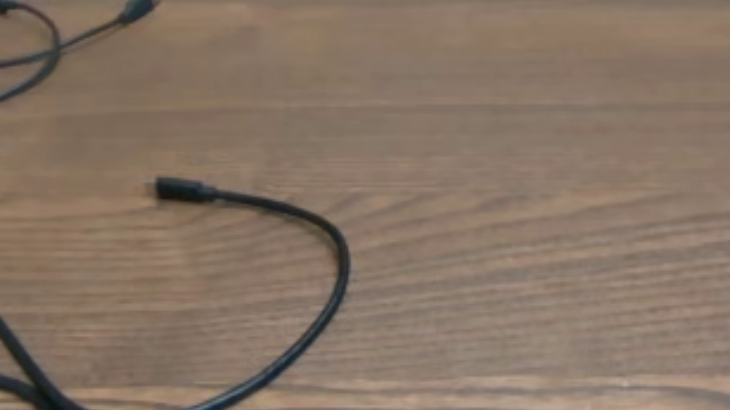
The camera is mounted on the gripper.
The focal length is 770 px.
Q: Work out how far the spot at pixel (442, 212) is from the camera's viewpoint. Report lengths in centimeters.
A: Approx. 37.8 cm.
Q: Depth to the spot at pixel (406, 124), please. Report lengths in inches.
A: Approx. 17.5 in.
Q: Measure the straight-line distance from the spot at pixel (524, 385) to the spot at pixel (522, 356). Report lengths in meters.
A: Approx. 0.015 m.
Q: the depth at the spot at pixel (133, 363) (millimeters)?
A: Approx. 297 mm.
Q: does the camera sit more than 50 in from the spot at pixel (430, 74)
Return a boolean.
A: False
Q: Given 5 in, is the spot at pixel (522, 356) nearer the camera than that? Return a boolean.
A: False
